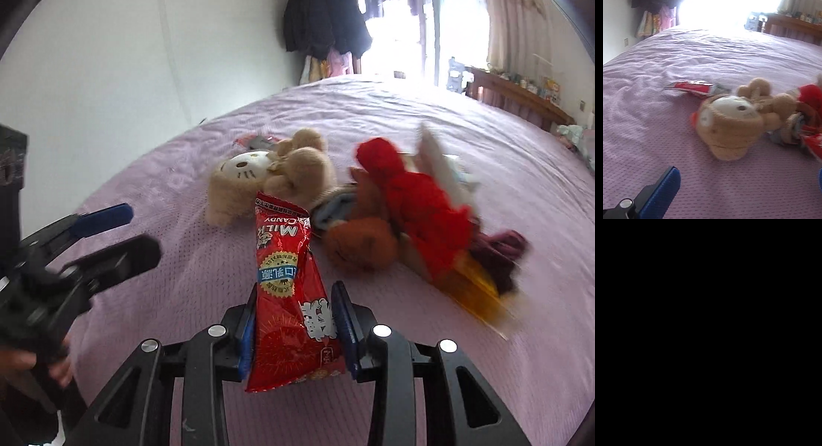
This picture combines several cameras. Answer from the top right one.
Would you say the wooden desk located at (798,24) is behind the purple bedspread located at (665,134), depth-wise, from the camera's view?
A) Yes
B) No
A
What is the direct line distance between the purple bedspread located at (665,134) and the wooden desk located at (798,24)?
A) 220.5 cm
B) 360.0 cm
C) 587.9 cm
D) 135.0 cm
A
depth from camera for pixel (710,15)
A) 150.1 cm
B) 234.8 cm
B
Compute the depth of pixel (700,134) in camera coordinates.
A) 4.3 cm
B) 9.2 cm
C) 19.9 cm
C
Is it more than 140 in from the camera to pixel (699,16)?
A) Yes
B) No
B
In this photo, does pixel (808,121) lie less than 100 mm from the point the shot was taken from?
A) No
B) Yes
A
